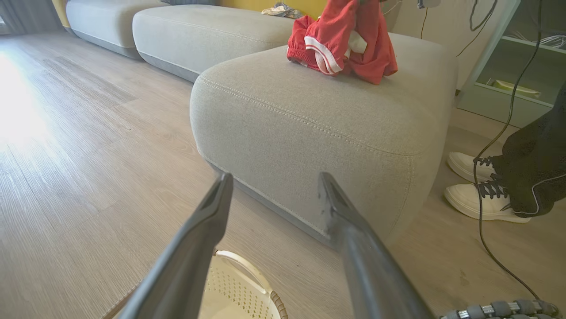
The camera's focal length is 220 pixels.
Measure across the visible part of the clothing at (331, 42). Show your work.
Actual size ≈ 21.3 cm
Edge pixels: (288, 42), (391, 42)
Apparent size = 391 - 288 = 103 px
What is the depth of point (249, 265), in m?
0.343
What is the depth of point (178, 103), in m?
1.103
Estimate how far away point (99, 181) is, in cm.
67.1
